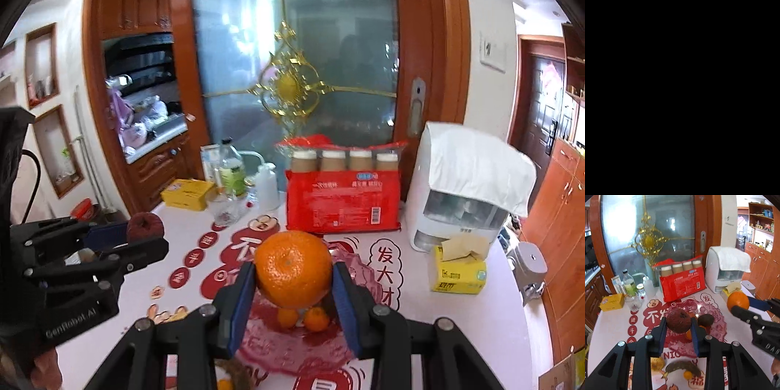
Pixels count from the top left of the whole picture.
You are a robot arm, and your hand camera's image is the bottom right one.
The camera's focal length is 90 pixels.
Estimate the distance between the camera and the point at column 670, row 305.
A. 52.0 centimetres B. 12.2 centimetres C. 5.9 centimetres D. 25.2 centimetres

A.

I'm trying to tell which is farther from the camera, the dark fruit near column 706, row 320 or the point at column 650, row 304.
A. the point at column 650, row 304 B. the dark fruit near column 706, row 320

A.

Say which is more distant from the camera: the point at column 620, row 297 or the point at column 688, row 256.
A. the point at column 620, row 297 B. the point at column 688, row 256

B.

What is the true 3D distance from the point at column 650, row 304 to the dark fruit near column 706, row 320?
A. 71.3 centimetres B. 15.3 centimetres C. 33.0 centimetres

C.

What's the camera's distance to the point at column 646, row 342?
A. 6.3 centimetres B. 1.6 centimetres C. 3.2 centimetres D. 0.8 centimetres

A.

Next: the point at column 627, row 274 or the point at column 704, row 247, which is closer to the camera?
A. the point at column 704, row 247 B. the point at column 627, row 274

B.

